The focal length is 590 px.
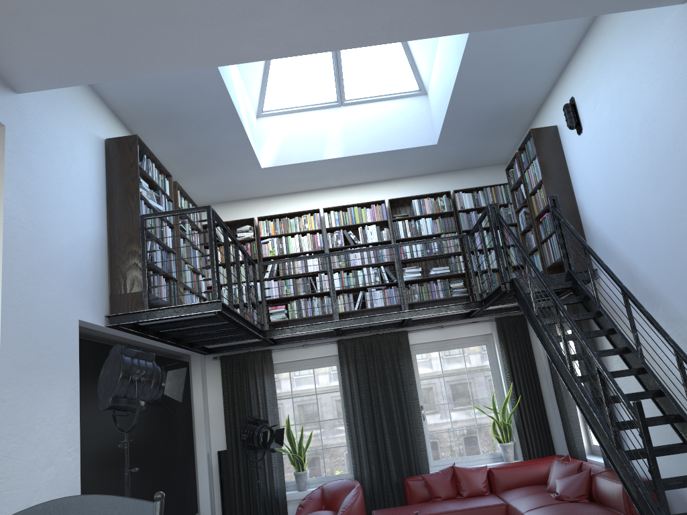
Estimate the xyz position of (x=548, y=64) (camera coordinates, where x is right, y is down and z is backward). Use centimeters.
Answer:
(204, -169, -591)

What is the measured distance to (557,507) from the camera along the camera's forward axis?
553cm

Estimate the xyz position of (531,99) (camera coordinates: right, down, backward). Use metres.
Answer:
(2.10, -1.49, -6.62)

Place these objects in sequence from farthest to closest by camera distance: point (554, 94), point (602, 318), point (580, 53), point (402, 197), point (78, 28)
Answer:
1. point (402, 197)
2. point (554, 94)
3. point (580, 53)
4. point (602, 318)
5. point (78, 28)

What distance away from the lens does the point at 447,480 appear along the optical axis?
6844mm

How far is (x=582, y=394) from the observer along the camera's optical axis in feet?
14.5

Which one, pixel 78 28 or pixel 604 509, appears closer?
pixel 78 28

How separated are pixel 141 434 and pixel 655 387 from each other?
4.46 m

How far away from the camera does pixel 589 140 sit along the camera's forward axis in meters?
5.70

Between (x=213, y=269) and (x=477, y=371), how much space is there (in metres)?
4.35

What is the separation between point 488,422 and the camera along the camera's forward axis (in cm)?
768

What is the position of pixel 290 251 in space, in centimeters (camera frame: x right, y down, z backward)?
(-71, 24, -796)

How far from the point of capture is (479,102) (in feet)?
21.4

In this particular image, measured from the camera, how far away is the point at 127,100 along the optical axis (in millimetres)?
5531

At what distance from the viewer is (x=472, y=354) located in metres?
7.92

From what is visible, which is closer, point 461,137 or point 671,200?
point 671,200

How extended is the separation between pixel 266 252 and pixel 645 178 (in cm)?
476

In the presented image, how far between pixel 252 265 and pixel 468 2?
4.36m

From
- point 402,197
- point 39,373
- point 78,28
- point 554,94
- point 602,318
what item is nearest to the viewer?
point 78,28

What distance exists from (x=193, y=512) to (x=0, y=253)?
457 centimetres

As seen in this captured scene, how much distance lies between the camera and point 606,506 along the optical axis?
550cm

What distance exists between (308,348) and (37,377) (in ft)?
14.6

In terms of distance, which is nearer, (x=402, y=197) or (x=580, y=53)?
(x=580, y=53)
